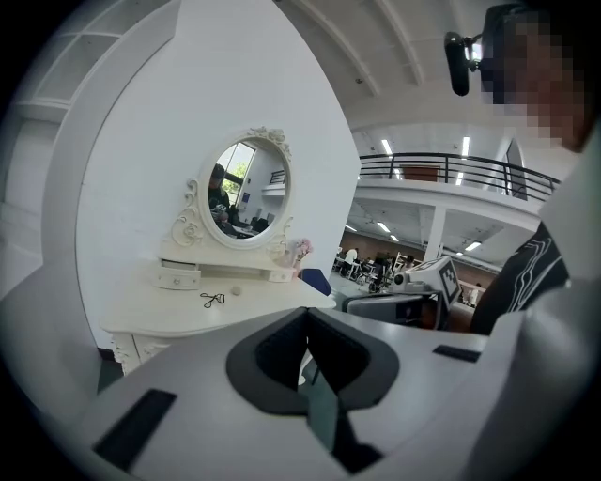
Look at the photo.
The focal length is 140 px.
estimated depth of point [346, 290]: 420 centimeters
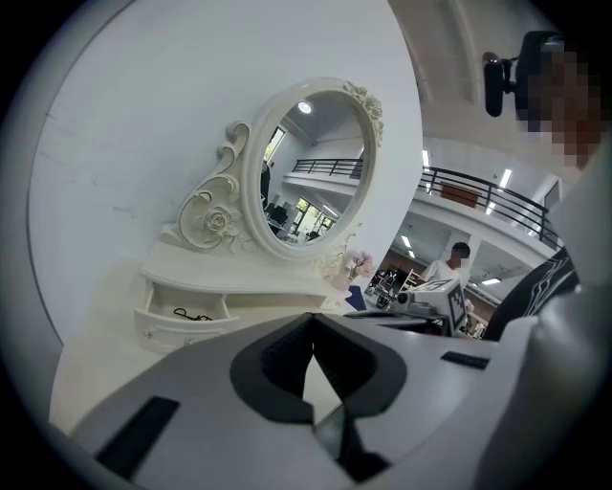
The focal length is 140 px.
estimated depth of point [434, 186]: 260 centimeters
